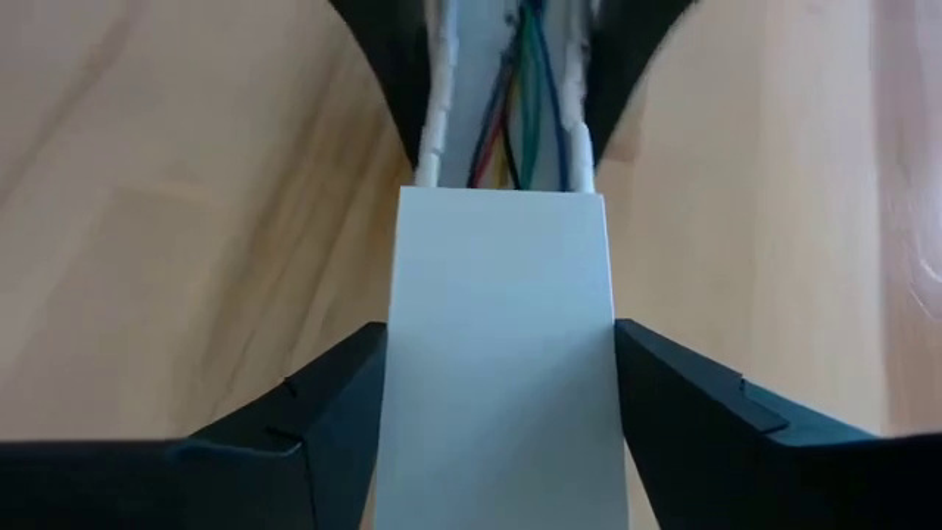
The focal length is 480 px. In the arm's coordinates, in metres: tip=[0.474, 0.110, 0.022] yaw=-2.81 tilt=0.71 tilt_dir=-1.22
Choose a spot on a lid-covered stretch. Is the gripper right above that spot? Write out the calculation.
Lid-covered stretch: pixel (420, 367)
Where the gripper would land: (516, 347)
Error right in the image: about -0.020 m
Error up in the image: about -0.007 m
Image right, in the arm's axes = (cos(yaw), sin(yaw)) = (cos(-2.81), sin(-2.81)) = (-0.946, -0.326)
Image up, in the arm's axes = (-sin(yaw), cos(yaw)) = (0.326, -0.946)
Move = error right * image right + error up * image up = -0.020 * (-0.946, -0.326) + (-0.007) * (0.326, -0.946) = (0.017, 0.013) m
New position = tip + move = (0.474, 0.110) + (0.017, 0.013) = (0.491, 0.123) m
Length of the move = sqrt(0.017^2 + 0.013^2) = 0.021 m
Lined up (within 0.02 m)? 0.021 >= 0.02, so no
